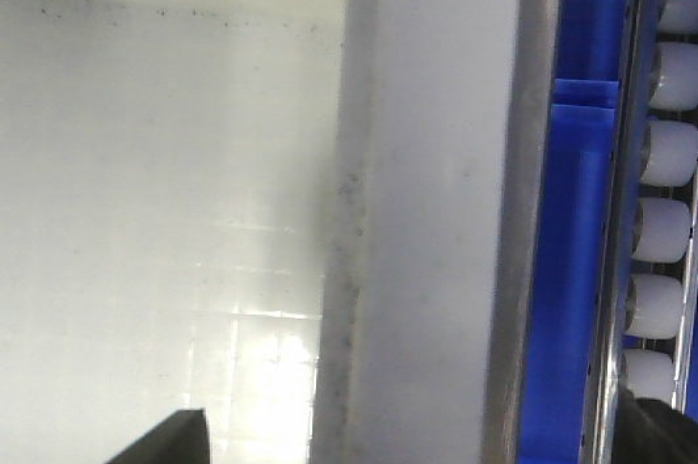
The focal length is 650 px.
Q1. Could you work out how far sideways the hand must move to line up with the outer rollers? No need to be exact.
A1. 12 cm right, roughly.

Q2. Which vertical way does the arm shift, in its camera's picture, to aim straight at the outer rollers?
A2. Up from the camera's view.

Q3. Robot self-check: advance 12 cm in gripper direction; still short of the outer rollers? Answer yes or no.
A3. yes

